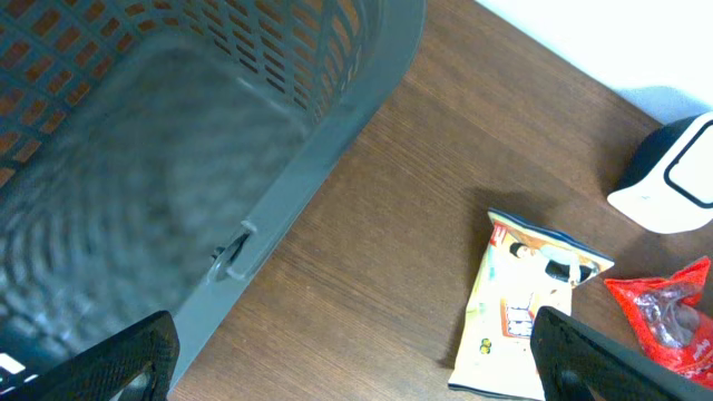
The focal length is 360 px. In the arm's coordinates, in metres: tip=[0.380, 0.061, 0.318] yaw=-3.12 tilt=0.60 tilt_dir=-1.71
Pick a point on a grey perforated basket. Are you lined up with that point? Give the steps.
Grey perforated basket: at (189, 106)
Where the gripper would land, going straight down: (326, 267)
Offset right in the picture ≈ -0.152 m
Offset up in the picture ≈ 0.174 m
Picture right, in the arm's axes = (cos(yaw), sin(yaw)) = (cos(-3.12), sin(-3.12)) = (-1.000, -0.022)
Picture up, in the arm's axes = (-sin(yaw), cos(yaw)) = (0.022, -1.000)
Move = offset right · picture right + offset up · picture up = -0.152 · (-1.000, -0.022) + 0.174 · (0.022, -1.000) = (0.156, -0.171) m
New position = tip + move = (0.380, 0.061) + (0.156, -0.171) = (0.536, -0.110) m
Length of the move = √(0.156² + (-0.171)²) = 0.231 m
Lined up (within 0.02 m)? 0.231 ≥ 0.02, so no
